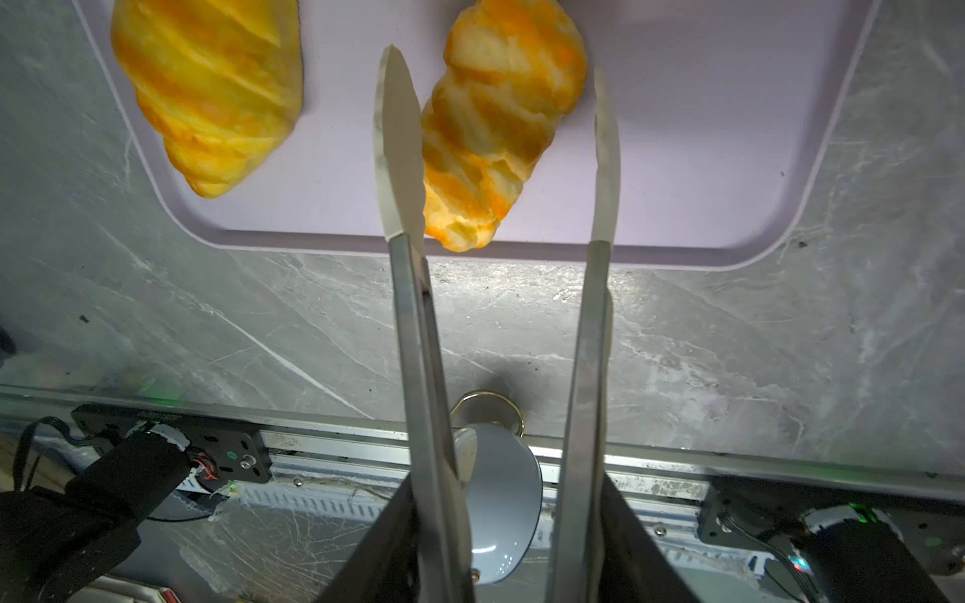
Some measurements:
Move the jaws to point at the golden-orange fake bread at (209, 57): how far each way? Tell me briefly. Just 5.0 inches left and 4.2 inches up.
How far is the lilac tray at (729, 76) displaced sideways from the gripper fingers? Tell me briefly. Roughly 4.3 inches right.
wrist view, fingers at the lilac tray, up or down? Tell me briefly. Go up to aim at the lilac tray.
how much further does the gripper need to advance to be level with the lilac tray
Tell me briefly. Approx. 5.0 inches.
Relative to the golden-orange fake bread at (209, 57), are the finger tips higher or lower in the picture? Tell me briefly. The finger tips are lower in the picture.
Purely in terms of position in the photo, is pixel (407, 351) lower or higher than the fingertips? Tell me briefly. Pixel (407, 351) is higher in the photo.
